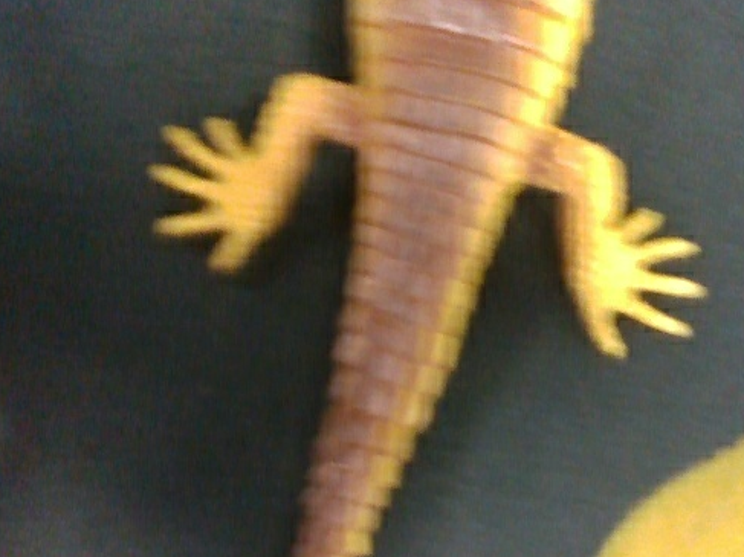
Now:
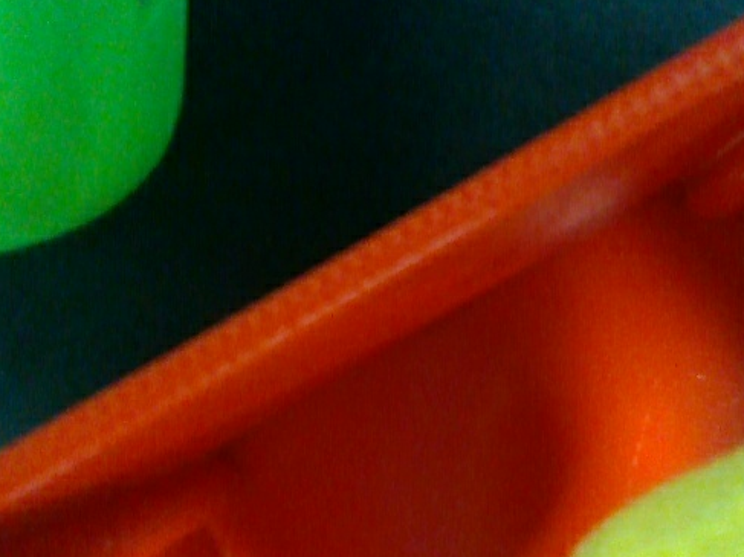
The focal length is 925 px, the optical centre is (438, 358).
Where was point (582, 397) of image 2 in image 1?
out of view
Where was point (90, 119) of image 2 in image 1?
out of view
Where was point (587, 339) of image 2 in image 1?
out of view
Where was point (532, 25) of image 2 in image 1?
out of view
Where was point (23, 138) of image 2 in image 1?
out of view
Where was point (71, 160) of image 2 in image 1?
out of view
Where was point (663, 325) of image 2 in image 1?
out of view
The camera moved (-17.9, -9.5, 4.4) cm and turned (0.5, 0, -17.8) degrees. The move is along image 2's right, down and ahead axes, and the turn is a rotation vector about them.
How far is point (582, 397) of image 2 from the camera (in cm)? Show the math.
Match in image 1: out of view, so can't triangulate
Depth by eye ≈ 14.0 cm
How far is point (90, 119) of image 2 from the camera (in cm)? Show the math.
Match in image 1: out of view, so can't triangulate
Depth by eye ≈ 10.0 cm
